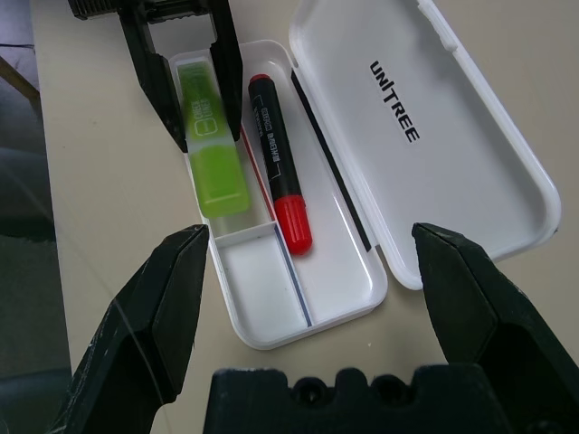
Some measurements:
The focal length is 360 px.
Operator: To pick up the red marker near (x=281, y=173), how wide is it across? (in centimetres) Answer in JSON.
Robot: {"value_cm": 1.7}
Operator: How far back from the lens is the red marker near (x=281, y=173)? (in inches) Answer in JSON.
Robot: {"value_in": 8.4}
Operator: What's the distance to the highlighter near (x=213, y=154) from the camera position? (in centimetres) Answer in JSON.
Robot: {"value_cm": 18.9}
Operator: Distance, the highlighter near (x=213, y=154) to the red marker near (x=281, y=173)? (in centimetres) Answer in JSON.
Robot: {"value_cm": 4.4}
